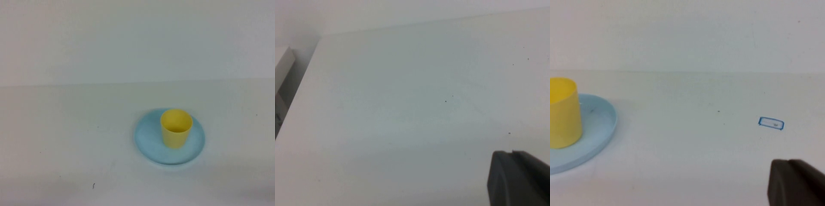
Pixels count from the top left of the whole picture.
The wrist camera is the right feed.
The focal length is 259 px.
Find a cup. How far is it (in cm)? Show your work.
Location: (564, 112)
Edges: (566, 78), (566, 146)
Apparent size = 146 - 78 = 68 px
Real size ~ 10.1 cm
Distance from the camera = focal length * real size / apparent size = 259 * 10.1 / 68 = 38.5 cm
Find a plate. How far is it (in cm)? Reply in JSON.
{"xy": [597, 128], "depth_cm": 42.3}
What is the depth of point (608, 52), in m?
0.576
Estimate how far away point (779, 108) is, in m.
0.462
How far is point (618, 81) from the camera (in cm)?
54.5
